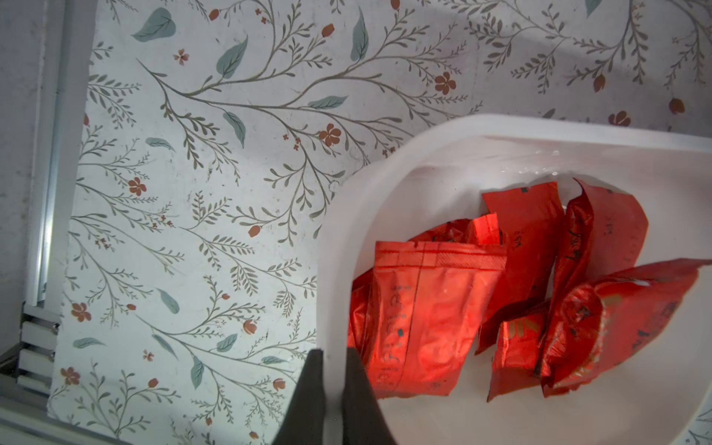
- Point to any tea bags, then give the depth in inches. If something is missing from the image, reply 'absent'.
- (427, 308), 5 inches
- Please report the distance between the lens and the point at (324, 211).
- roughly 8 inches
